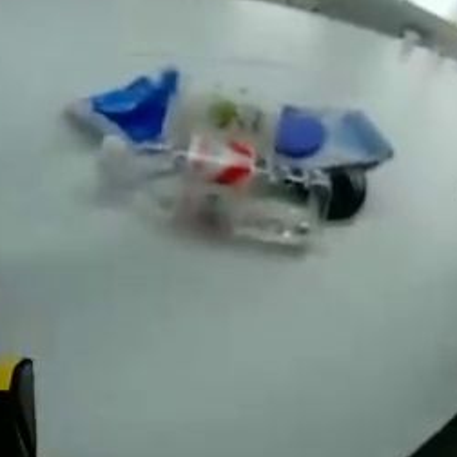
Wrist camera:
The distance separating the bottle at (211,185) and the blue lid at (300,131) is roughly 0.15m.
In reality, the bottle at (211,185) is 0.07m wide.
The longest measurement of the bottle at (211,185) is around 0.18m.
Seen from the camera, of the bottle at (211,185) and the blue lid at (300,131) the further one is the blue lid.
